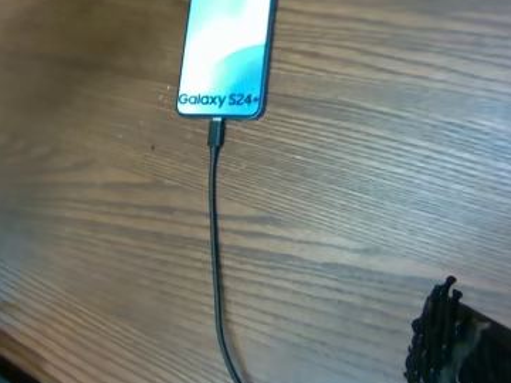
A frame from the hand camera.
The side-to-side move that centers the gripper on the phone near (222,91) is 0.7 inches right.
Only counting the approach direction, the phone is forward of the fingertip plane by 10.9 inches.
